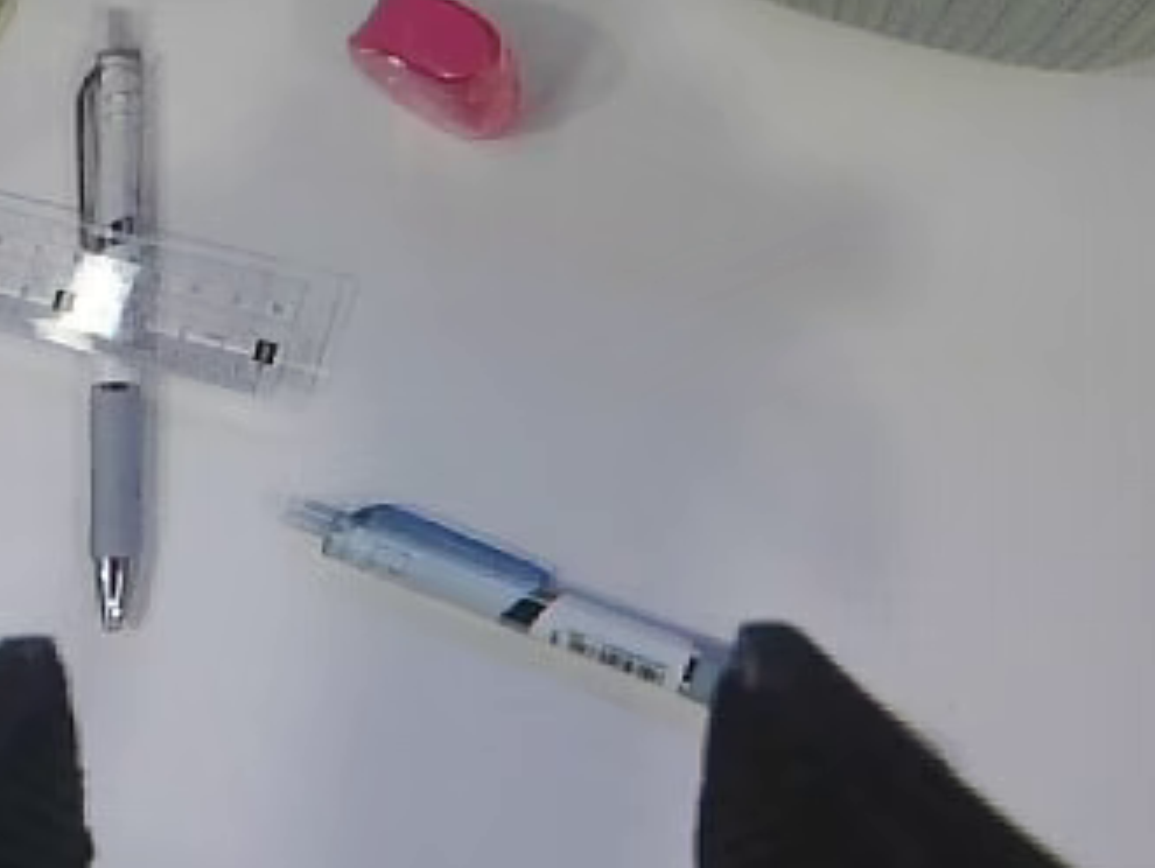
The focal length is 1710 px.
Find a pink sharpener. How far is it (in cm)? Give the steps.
Pixel: (432, 50)
Opposite edges: (372, 16), (524, 110)
Size in pixels = sqrt((524 - 372)**2 + (110 - 16)**2) = 179 px
Actual size ~ 4.2 cm
Distance from the camera = focal length * actual size / size in pixels = 1710 * 4.2 / 179 = 40.1 cm
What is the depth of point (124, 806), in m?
0.382
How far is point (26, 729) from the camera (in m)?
0.102
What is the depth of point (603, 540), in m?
0.381
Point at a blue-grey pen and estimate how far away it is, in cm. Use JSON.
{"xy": [383, 540], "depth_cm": 37.9}
